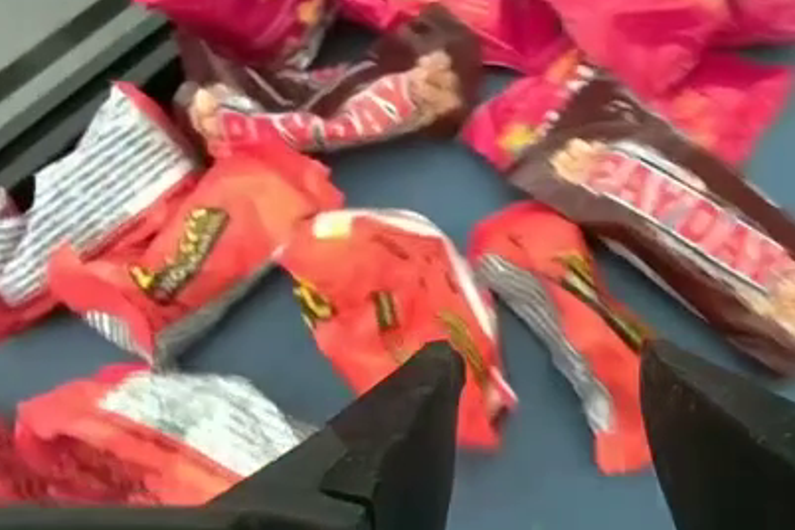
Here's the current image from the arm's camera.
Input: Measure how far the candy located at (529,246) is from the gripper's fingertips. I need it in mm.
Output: 57 millimeters
